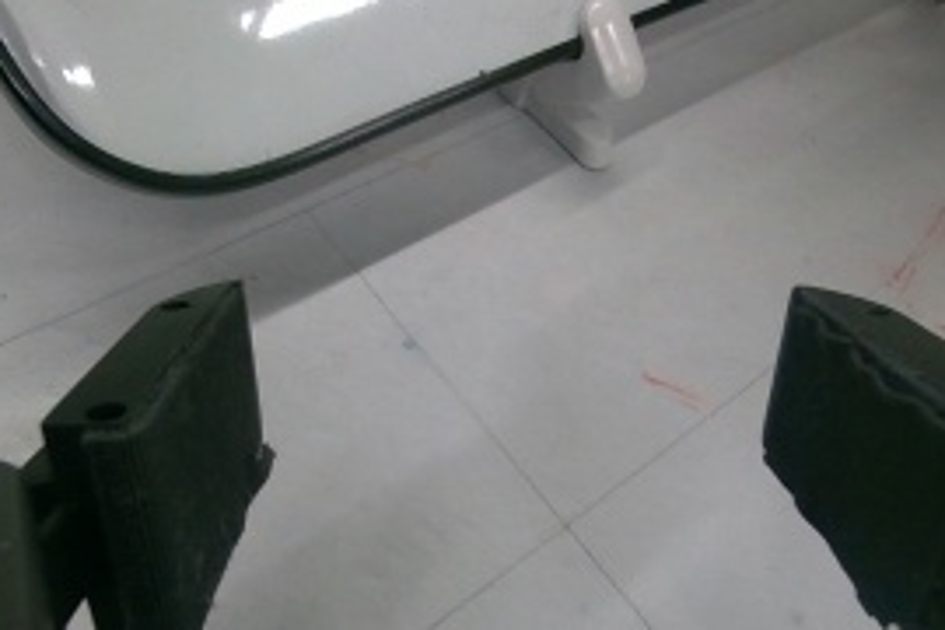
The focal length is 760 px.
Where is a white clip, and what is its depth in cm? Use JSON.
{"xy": [558, 96], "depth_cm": 18.8}
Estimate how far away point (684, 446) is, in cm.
16.2
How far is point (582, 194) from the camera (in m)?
0.192
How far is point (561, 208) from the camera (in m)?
0.189
